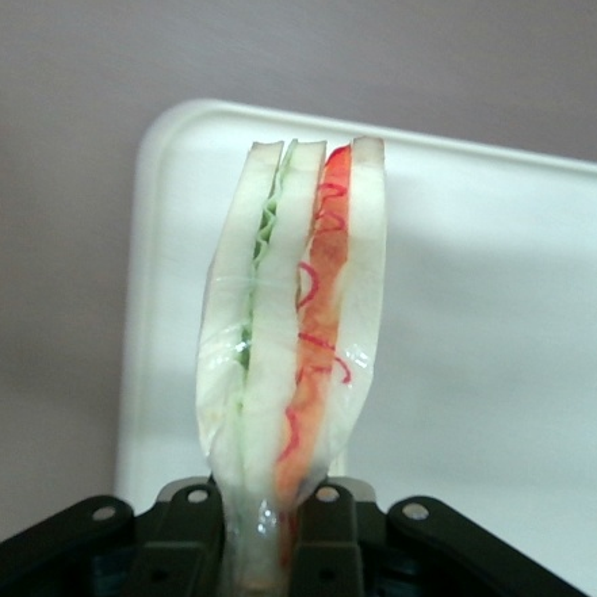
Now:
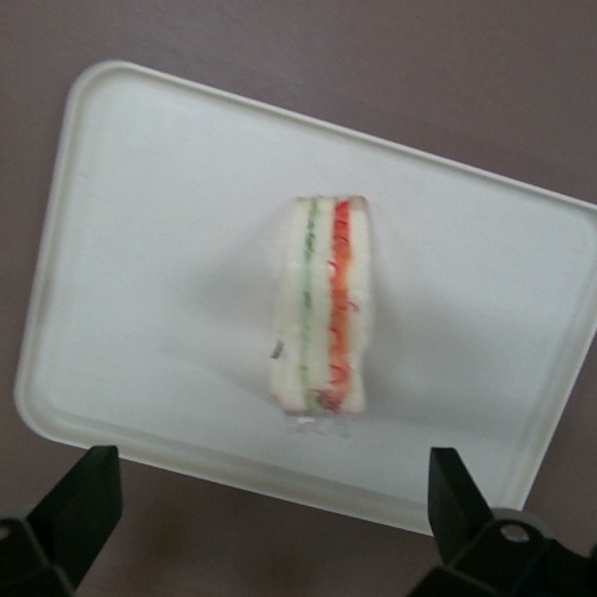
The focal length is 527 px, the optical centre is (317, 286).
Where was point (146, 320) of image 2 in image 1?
hidden
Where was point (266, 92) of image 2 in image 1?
[421, 120]
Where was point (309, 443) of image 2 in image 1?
hidden
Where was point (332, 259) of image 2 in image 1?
moved
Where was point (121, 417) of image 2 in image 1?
hidden
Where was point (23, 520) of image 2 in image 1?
on the gripper
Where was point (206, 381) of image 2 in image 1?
hidden
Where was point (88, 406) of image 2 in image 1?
hidden
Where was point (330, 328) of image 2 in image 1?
moved
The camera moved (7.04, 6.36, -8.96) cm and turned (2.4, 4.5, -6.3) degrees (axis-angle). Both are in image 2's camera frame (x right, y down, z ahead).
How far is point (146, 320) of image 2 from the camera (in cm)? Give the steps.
In image 1: hidden, so can't triangulate
Depth ≈ 36.7 cm
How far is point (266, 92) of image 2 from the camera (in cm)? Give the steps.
In image 1: (421, 120)
Lens distortion: small
Corrected for the turn = (421, 120) rotated by (-2.4, -4.5, 6.3) degrees = (394, 156)
Disparity in x = 394 - 266 = 128 px
Pixels from centre = 394 - 317 = 77 px
Depth = (focal length * move right - pixels from centre * move ahead) / disparity = (527 * 7.04 - 77 * (-8.96)) / 128 = (3710.08 - (-689.92)) / 128 = 4400 / 128 = 34.4 cm
